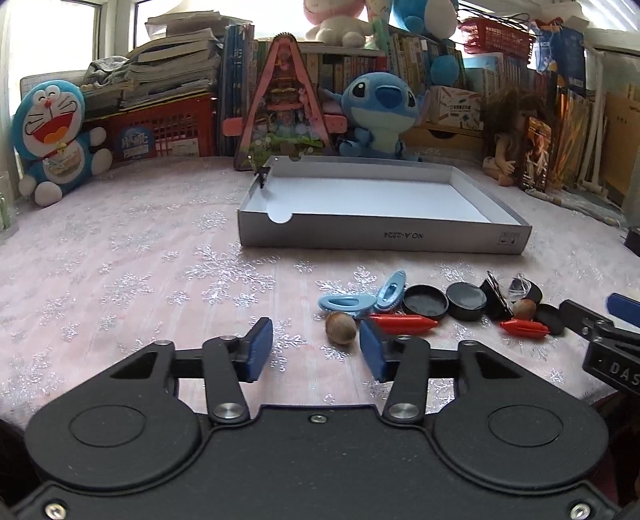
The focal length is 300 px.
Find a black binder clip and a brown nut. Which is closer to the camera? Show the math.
Black binder clip: pixel (494, 298), depth: about 19.2 cm
Brown nut: pixel (341, 328), depth: about 17.1 cm
Comparison: 17.1 < 19.2
Closer: brown nut
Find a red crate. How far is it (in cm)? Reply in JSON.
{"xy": [160, 132], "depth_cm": 53.2}
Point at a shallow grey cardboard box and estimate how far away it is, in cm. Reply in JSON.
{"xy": [384, 240], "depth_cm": 26.6}
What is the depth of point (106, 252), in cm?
24.9
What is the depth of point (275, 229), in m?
0.263
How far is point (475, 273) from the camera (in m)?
0.243
